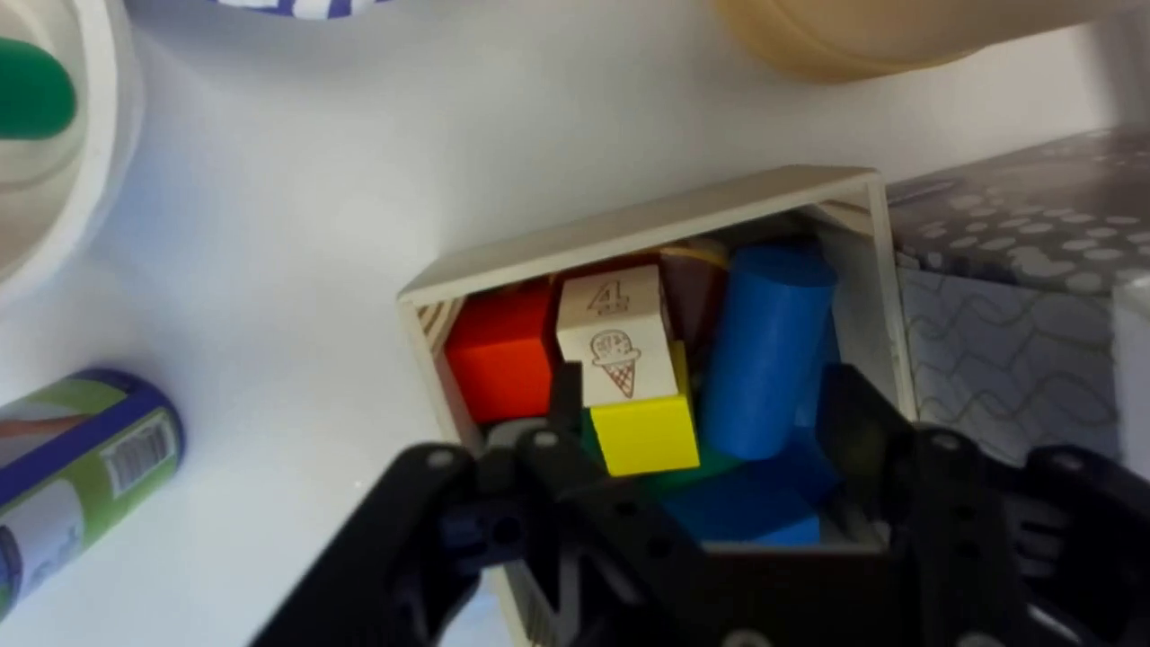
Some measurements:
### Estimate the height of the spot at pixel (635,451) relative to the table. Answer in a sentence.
Measured up from the table, the spot at pixel (635,451) is at 5.0 cm.

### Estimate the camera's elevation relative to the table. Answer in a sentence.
The lens's height over the table is 23.3 cm.

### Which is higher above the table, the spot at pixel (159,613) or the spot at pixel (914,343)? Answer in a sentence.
Of the spot at pixel (159,613) and the spot at pixel (914,343), the spot at pixel (914,343) is higher.

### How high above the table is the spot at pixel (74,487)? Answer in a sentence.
Relative to the table, the height of the spot at pixel (74,487) is 5.7 cm.

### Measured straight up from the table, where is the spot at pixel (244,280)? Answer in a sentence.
Measured up from the table, the spot at pixel (244,280) is at 0.0 cm.

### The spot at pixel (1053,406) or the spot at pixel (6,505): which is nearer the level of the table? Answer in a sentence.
Of the spot at pixel (1053,406) and the spot at pixel (6,505), the spot at pixel (6,505) is lower.

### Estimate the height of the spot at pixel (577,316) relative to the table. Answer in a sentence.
Measured up from the table, the spot at pixel (577,316) is at 5.2 cm.

